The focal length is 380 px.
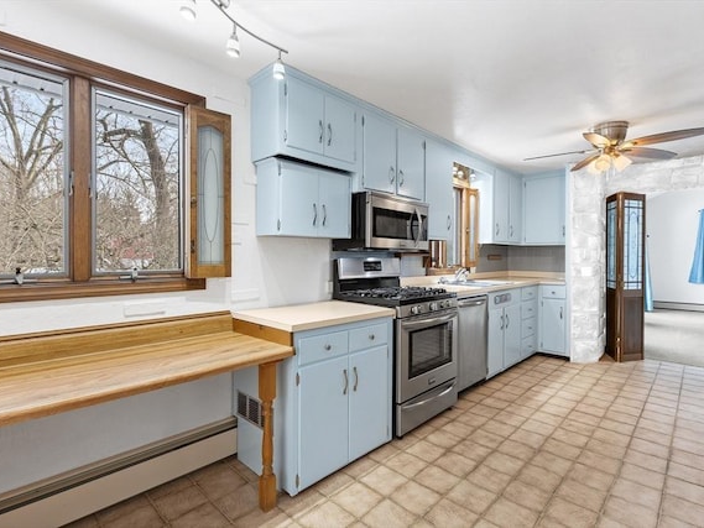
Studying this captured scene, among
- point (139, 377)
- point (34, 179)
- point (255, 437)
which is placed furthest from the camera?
point (255, 437)

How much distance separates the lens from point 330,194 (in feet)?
8.88

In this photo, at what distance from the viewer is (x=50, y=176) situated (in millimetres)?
1968

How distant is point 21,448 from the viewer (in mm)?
1824

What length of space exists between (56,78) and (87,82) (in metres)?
0.13

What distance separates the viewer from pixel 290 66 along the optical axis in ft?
7.79

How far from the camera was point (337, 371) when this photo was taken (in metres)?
2.23

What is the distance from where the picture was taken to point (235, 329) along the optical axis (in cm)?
247

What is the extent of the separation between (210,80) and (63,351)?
68.2 inches

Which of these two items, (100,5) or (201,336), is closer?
(100,5)

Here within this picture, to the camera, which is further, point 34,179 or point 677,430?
point 677,430

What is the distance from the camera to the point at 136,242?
88.7 inches

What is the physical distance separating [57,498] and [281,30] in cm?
255

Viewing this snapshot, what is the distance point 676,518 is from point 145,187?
3.33 m

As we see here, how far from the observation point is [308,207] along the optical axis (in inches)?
101

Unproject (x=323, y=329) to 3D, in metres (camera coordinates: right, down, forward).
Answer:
(-0.16, 0.37, 2.16)

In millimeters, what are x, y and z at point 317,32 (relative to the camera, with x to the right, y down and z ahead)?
(-179, -1216, 2015)

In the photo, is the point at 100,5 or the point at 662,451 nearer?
the point at 100,5

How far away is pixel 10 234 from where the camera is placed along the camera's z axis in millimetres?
1875

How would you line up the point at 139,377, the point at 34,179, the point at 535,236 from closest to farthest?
the point at 139,377 → the point at 34,179 → the point at 535,236

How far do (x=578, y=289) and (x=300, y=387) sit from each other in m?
3.90

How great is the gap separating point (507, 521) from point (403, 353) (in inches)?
43.2

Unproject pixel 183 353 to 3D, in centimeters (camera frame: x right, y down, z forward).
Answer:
(-85, 45, 197)
